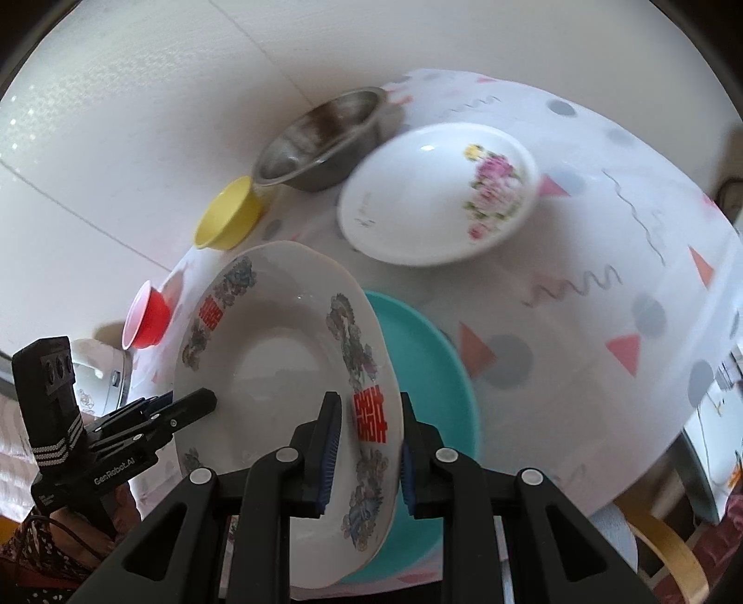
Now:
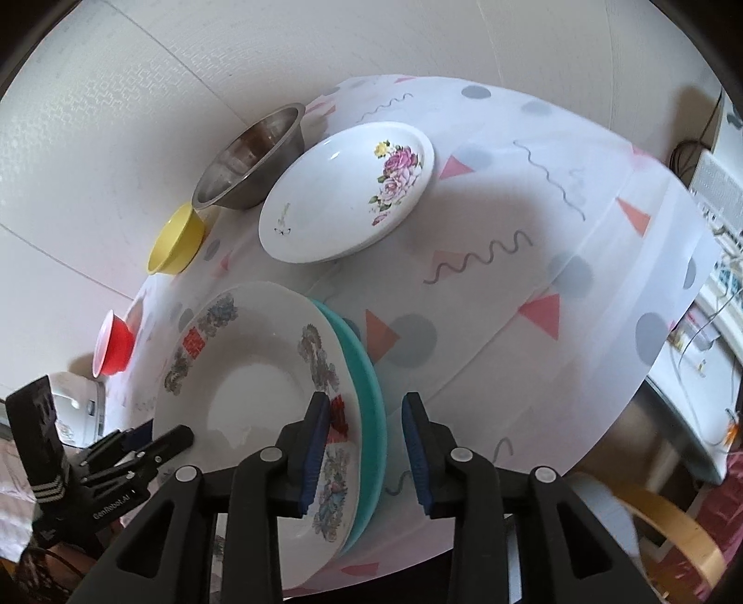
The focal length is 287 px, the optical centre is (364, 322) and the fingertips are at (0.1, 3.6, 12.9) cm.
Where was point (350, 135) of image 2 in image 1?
[441, 132]
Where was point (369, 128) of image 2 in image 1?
[462, 128]
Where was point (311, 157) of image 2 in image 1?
[396, 147]
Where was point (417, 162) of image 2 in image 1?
[513, 174]
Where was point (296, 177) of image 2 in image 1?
[379, 166]
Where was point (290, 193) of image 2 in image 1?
[372, 183]
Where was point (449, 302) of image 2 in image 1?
[546, 328]
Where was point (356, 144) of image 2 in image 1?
[447, 142]
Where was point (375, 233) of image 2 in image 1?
[478, 245]
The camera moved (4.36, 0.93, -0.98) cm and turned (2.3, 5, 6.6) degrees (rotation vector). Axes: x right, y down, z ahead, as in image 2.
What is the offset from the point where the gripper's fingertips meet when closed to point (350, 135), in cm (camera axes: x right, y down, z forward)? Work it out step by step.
Same point in image 1: (441, 132)
Lens distortion: too large to triangulate
Estimated depth ~ 23.4 cm
Right of the camera ~ -1.3 cm
Down from the camera ~ -18.1 cm
Offset = (right, down, depth) - fingertips = (-1.3, -18.1, 23.4) - (0.1, 3.6, 12.9) = (-1.4, -21.7, 10.5) cm
Between the fingers? no
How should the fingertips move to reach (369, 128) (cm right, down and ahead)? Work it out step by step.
Same point in image 1: (462, 128)
Lens distortion: too large to triangulate
Estimated depth ~ 22.5 cm
Right of the camera ~ 0.5 cm
Down from the camera ~ -18.2 cm
Offset = (right, down, depth) - fingertips = (0.5, -18.2, 22.5) - (0.1, 3.6, 12.9) = (0.4, -21.8, 9.6) cm
Between the fingers? no
